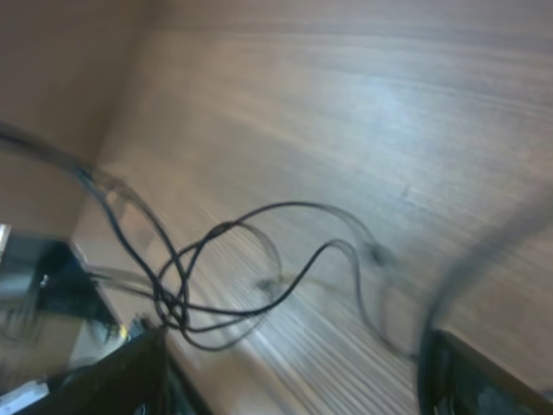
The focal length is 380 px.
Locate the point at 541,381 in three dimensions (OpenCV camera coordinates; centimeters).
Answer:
(19.1, 12.5, 26.0)

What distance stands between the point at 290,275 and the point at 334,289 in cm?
6.3

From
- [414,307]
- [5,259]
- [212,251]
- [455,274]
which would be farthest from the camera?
[5,259]

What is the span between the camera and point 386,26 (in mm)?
400

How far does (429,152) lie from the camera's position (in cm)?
34.5

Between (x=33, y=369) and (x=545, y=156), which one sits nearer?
(x=545, y=156)

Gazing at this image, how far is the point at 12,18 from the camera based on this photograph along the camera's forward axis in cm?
71.6

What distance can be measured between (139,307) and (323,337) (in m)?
0.386

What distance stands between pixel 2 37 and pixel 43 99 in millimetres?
120

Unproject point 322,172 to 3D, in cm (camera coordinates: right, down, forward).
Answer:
(5.3, -3.9, 42.9)

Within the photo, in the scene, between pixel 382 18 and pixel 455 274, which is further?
pixel 382 18

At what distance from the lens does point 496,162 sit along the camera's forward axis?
0.303 m

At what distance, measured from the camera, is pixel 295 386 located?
1.351 ft

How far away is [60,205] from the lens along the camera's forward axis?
893 mm

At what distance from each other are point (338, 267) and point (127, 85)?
2.166 feet

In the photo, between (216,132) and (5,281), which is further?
(5,281)

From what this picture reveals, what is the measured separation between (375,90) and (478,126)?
0.388ft

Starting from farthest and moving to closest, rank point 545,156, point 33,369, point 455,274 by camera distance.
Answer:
point 33,369, point 455,274, point 545,156

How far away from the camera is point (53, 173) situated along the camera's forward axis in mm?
859

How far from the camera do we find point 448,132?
0.335m

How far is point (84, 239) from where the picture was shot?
2.840 ft

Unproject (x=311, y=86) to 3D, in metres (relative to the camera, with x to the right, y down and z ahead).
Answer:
(0.044, -0.146, 0.461)

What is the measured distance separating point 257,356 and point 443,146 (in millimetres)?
314
